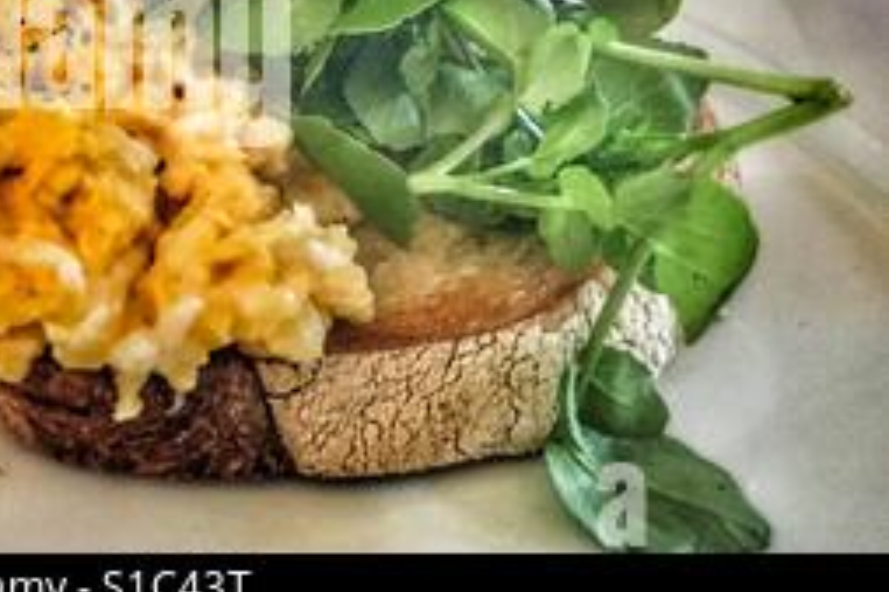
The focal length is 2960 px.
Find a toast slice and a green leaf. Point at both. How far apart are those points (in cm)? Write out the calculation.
Toast slice: pixel (239, 411), depth ≈ 45.1 cm
Green leaf: pixel (659, 485), depth ≈ 44.2 cm
Offset across the image ≈ 6.3 cm
Depth offset = 45.1 - 44.2 = 0.9 cm
Distance = √(offset across the image² + depth offset²) = √(6.3² + 0.9²) = 6.4 cm
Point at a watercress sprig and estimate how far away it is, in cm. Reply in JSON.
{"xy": [505, 85], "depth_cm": 45.9}
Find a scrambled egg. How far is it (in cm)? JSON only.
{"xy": [12, 176], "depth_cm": 42.9}
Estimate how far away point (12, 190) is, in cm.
42.7
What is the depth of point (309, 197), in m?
0.449
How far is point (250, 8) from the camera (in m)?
0.455
